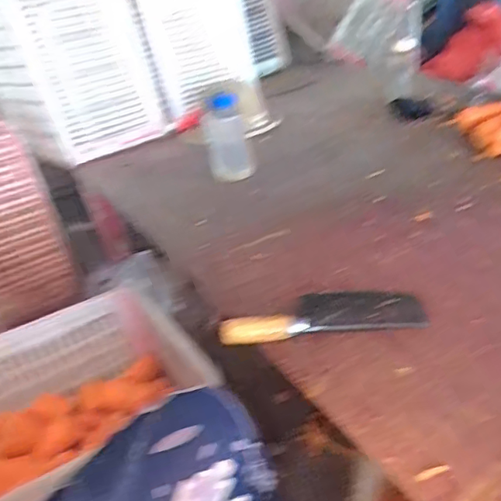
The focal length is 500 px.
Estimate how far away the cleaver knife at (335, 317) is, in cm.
67.4
